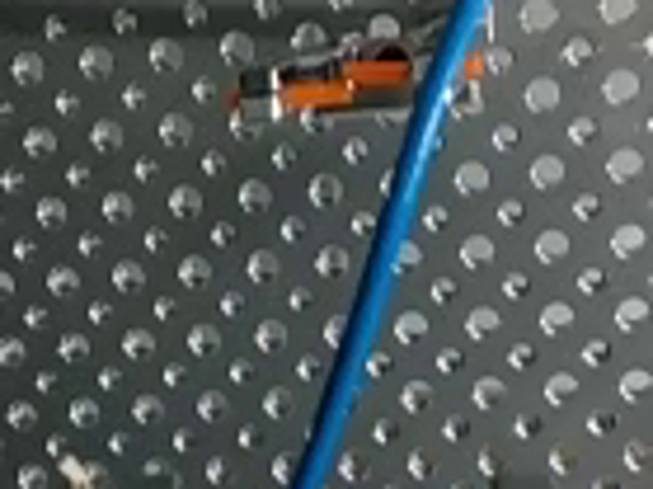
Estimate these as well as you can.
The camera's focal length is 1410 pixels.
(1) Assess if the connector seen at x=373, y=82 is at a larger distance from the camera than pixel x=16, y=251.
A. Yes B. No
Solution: B.
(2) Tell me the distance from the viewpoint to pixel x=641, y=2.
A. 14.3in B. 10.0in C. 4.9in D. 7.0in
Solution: A.
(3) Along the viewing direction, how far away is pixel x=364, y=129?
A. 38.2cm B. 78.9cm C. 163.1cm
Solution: A.
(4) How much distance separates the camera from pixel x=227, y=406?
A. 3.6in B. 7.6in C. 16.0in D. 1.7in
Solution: C.
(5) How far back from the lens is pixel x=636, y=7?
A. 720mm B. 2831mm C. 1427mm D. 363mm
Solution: D.
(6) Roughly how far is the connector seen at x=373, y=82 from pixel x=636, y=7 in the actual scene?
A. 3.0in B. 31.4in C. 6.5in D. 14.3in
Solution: C.
